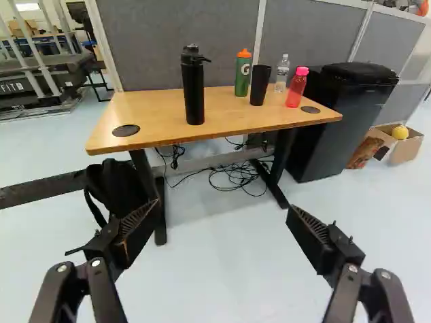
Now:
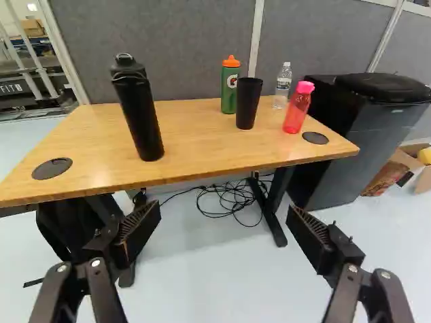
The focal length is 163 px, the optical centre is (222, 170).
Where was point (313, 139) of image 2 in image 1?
[309, 110]
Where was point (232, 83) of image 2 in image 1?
[245, 71]
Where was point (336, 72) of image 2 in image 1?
[322, 63]
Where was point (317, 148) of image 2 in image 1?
[312, 115]
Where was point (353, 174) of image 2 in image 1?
[339, 146]
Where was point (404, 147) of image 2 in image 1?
[380, 127]
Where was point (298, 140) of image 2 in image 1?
[298, 111]
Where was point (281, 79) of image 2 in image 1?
[281, 67]
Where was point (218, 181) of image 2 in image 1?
[225, 162]
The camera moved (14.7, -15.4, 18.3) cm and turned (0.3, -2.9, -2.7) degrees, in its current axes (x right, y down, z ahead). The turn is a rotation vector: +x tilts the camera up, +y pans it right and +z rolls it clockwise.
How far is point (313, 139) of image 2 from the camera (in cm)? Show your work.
Match in image 1: (309, 110)
Lens distortion: small
Without the rotation = (309, 110) rotated by (-0.3, 2.9, 2.7) degrees = (323, 114)
Parallax in y = 114 - 139 = -25 px
Pixels from centre = 114 - 170 = -56 px
Depth = (focal length * move down - pixels from centre * move ahead) / parallax = (163 * (-15.4) - (-56) * 18.3) / (-25) = (-2510.2 - (-1024.8)) / (-25) = -1485.4 / (-25) = 59.4 cm
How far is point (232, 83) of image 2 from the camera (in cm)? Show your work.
Match in image 1: (245, 71)
Lens distortion: small
Without the rotation = (245, 71) rotated by (-0.3, 2.9, 2.7) degrees = (258, 73)
Parallax in x = 258 - 232 = 26 px
Pixels from centre = 258 - 222 = 36 px
Depth = (focal length * move right - pixels from centre * move ahead) / parallax = (163 * 14.7 - 36 * 18.3) / 26 = (2396.1 - 658.8) / 26 = 1737.3 / 26 = 66.8 cm
